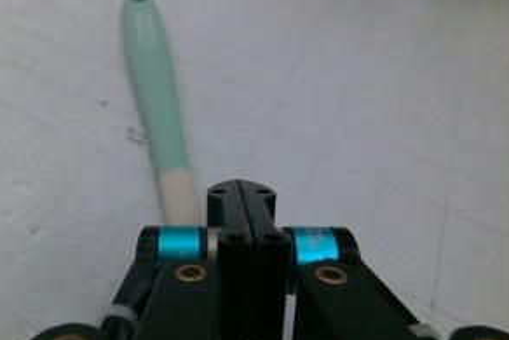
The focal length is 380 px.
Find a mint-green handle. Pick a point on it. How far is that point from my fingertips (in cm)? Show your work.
Where the fingertips would meet: at (232, 220), depth ≈ 11.4 cm
Mint-green handle: at (145, 39), depth ≈ 16.3 cm
Ahead = object depth − fingertip depth = 16.3 − 11.4 = 4.9 cm
Right of the fingertips ≈ -3.3 cm
Down from the fingertips ≈ -7.5 cm
Distance = √(ahead² + right² + down²) = √(4.9² + (-3.3)² + (-7.5)²) = 9.5 cm
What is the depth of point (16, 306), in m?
0.103
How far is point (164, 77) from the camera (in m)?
0.152
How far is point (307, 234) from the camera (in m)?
0.083
